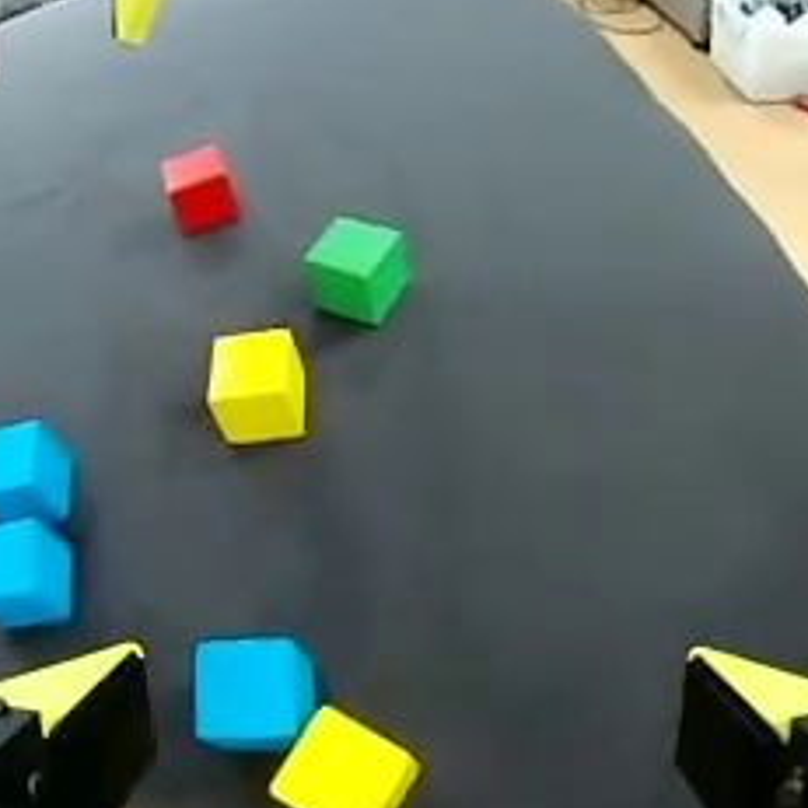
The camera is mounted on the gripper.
Q1. need width of the green cube seen at x=358, y=267
No need to be exact. Use a full sentence.
A1. The width across the green cube seen at x=358, y=267 works out to 43 mm.

Q2. In terms of depth, which comes first from the camera: the green cube seen at x=358, y=267 or the yellow cube seen at x=344, y=774? Use a full sentence.
A2. The nearer to the camera, of the green cube seen at x=358, y=267 and the yellow cube seen at x=344, y=774, is the yellow cube.

Q3. From this vantage point, how far off is the blue cube seen at x=250, y=680? No need to be exact. Use a full sentence.
A3. Seen from the camera, the blue cube seen at x=250, y=680 lies at a depth of 198 mm.

